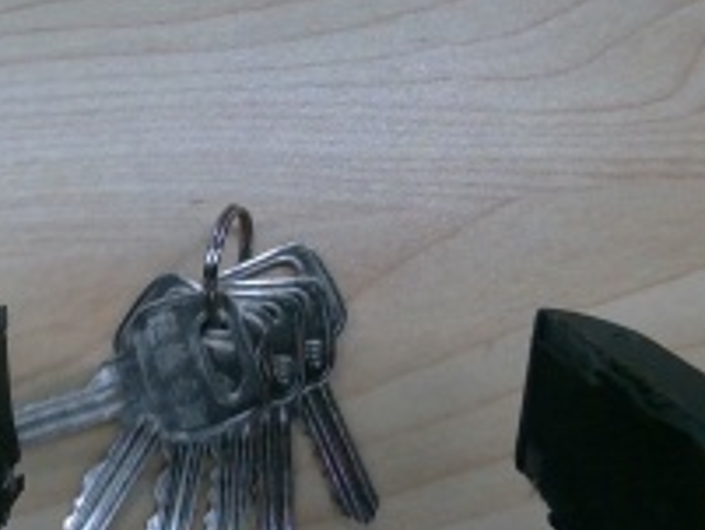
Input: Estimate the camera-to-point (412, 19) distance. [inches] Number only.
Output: 5.7
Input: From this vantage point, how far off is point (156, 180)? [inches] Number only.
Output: 5.3
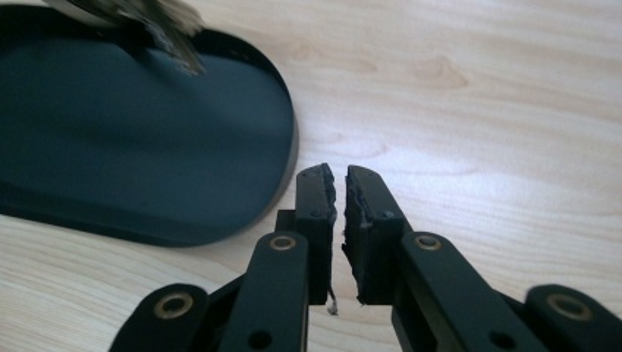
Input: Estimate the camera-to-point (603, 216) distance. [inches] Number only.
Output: 8.3
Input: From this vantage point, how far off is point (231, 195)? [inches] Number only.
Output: 9.2
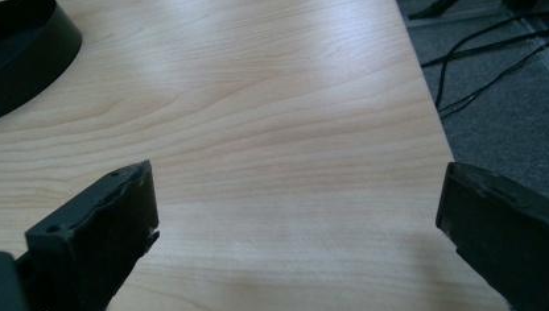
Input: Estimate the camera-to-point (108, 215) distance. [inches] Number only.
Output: 2.6
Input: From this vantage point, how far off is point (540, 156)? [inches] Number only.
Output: 31.5
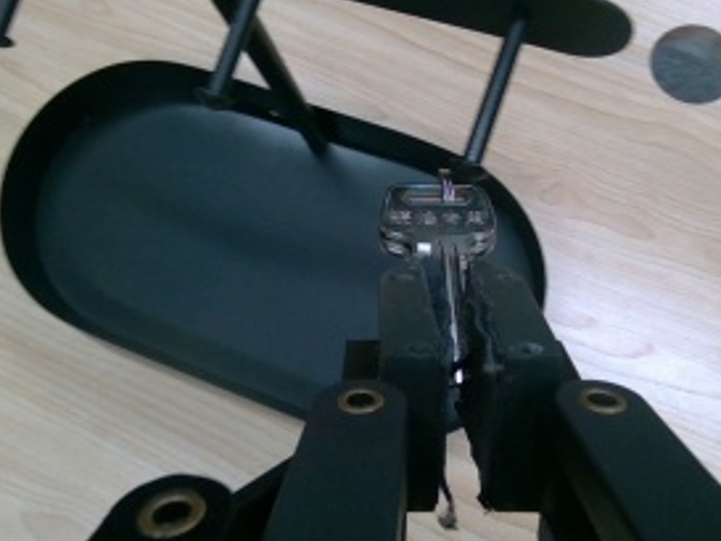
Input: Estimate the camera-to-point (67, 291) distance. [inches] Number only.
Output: 13.3
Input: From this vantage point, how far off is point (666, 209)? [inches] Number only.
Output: 11.9
